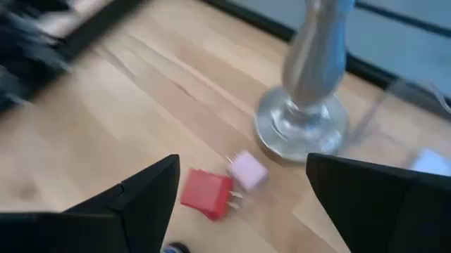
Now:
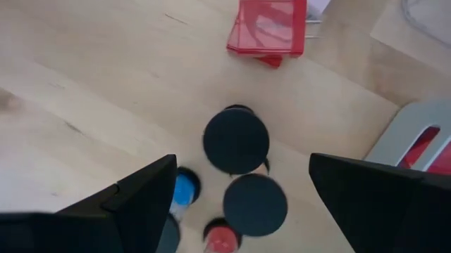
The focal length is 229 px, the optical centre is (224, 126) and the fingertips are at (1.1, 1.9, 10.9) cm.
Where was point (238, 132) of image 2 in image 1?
out of view
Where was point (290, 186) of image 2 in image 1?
out of view
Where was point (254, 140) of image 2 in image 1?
out of view
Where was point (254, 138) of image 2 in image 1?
out of view
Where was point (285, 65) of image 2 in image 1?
[223, 220]
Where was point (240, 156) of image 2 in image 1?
out of view
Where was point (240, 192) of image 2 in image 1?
out of view
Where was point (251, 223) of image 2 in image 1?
out of view
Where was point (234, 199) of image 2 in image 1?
out of view
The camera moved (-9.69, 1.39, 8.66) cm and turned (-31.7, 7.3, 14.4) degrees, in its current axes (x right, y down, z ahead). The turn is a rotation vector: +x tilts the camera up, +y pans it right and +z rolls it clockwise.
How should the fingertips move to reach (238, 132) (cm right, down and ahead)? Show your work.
In image 1: out of view, so can't triangulate
Depth ≈ 15.5 cm
Right of the camera = (x - centre x) × depth / focal length = (238 - 224) × 15.5 / 229 = 0.9 cm
Down from the camera = (y - centre y) × depth / focal length = (132 - 126) × 15.5 / 229 = 0.4 cm
From the fingertips = (right, down, depth) - fingertips = (0.9, 0.4, 15.5) - (1.1, 1.9, 10.9) = (-0.2, -1.5, 4.6) cm
Would closing now pinch that exact spot? no
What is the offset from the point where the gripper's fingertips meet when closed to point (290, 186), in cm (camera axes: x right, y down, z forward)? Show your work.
In image 1: out of view, so can't triangulate
Depth ≈ 25.9 cm
Right of the camera = (x - centre x) × depth / focal length = (290 - 224) × 25.9 / 229 = 7.5 cm
Down from the camera = (y - centre y) × depth / focal length = (186 - 126) × 25.9 / 229 = 6.8 cm
From the fingertips = (right, down, depth) - fingertips = (7.5, 6.8, 25.9) - (1.1, 1.9, 10.9) = (6.4, 4.9, 15.0) cm
Would closing now pinch that exact spot? no
